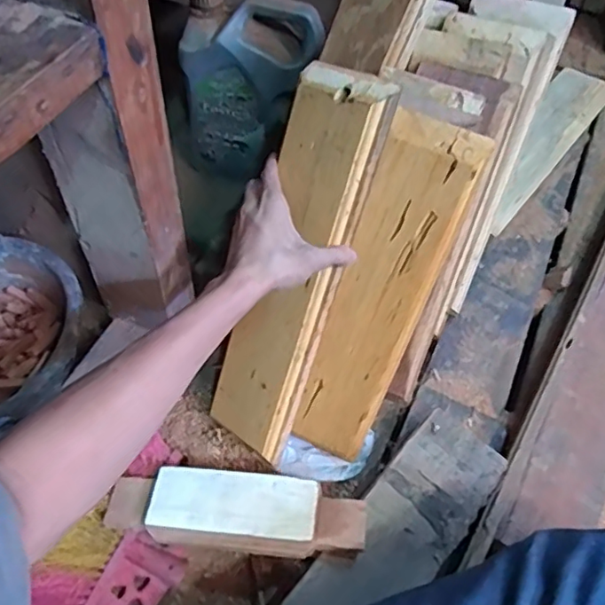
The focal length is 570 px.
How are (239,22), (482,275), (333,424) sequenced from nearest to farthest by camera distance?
1. (333,424)
2. (239,22)
3. (482,275)

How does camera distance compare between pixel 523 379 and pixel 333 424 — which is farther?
pixel 523 379

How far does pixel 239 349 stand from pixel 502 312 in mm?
401

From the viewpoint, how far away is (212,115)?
2.696 feet

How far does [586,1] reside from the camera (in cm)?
121.3

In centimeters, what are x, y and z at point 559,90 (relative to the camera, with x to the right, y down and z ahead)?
(47.5, -39.1, 104.7)

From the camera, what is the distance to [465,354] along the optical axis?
76.4 centimetres

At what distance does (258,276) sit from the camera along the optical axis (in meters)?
0.49

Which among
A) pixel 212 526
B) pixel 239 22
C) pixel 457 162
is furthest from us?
pixel 239 22

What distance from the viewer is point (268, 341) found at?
59.5cm

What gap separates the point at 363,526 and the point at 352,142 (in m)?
0.37

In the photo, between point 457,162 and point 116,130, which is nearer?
point 116,130

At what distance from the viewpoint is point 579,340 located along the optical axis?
2.411 ft

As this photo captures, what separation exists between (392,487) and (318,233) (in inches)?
11.00

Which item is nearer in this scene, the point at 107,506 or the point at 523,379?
the point at 107,506

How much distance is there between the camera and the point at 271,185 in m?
0.53

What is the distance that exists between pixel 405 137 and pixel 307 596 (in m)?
0.44

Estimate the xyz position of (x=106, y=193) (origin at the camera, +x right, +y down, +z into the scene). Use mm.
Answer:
(-171, -95, 494)

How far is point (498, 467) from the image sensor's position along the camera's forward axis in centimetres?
61.6

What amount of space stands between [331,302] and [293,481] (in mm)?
188

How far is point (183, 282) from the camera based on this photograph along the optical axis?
0.62m

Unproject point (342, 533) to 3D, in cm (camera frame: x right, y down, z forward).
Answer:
(4.0, 22.7, 55.7)

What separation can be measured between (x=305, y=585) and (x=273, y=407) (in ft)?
0.57
